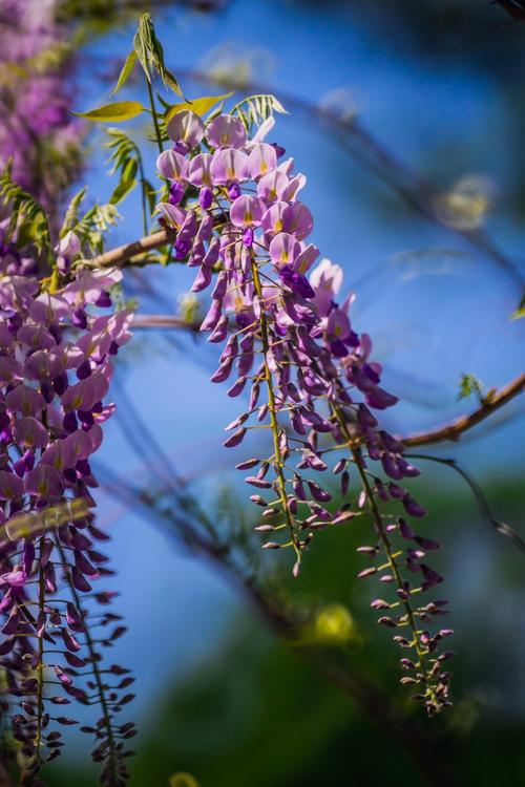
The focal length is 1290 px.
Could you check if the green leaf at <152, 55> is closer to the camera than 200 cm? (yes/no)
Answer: yes
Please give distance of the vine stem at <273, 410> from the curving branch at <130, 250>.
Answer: 12.5 cm
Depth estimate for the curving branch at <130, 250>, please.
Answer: 68.7 cm
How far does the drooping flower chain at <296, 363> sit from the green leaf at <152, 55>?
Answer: 17.5 cm
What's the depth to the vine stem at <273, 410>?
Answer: 63.5 cm
